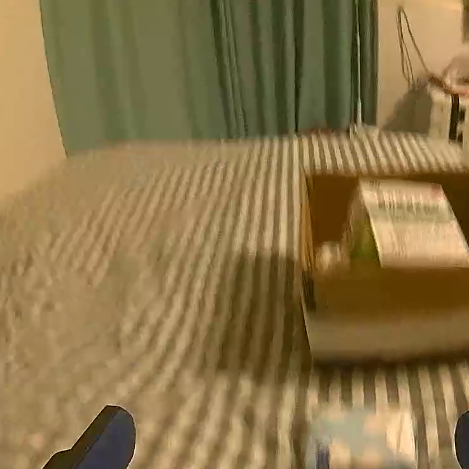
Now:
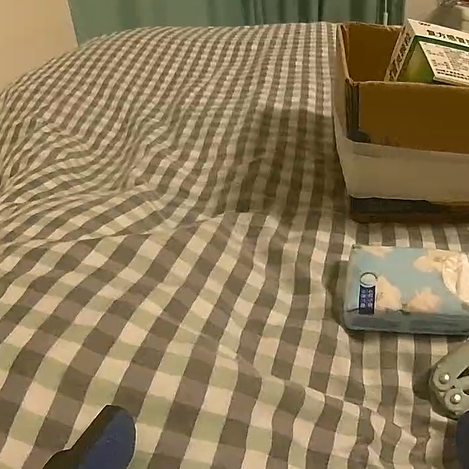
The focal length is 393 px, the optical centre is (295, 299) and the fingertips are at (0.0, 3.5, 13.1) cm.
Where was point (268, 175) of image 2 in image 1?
[243, 330]
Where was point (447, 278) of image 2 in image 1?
[390, 437]
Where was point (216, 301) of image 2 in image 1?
out of view
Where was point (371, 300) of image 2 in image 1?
[327, 462]
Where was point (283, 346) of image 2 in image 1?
out of view
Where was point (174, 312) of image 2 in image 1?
out of view
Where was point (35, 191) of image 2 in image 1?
[39, 343]
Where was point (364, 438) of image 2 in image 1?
out of view
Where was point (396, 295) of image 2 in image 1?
[347, 455]
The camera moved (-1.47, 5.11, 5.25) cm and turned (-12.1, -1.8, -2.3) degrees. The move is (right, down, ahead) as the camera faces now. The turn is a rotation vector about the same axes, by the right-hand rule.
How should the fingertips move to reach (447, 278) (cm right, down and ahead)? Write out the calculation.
Match in image 1: (390, 437)
Lens distortion: too large to triangulate
Depth ≈ 20.2 cm
Right of the camera ≈ 8.3 cm
Down from the camera ≈ -1.1 cm
Offset = (right, down, depth) - fingertips = (8.3, -1.1, 20.2) - (0.0, 3.5, 13.1) = (8.3, -4.6, 7.1) cm
Between the fingers? no
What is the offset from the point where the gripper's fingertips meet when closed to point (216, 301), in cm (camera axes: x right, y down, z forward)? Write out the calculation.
Match in image 1: out of view, so can't triangulate
Depth ≈ 18.7 cm
Right of the camera = (x - centre x) * depth / focal length = (216 - 295) * 18.7 / 393 = -3.8 cm
Down from the camera = (y - centre y) * depth / focal length = (301 - 299) * 18.7 / 393 = 0.1 cm
Offset = (right, down, depth) - fingertips = (-3.8, 0.1, 18.7) - (0.0, 3.5, 13.1) = (-3.8, -3.4, 5.6) cm
Between the fingers? no
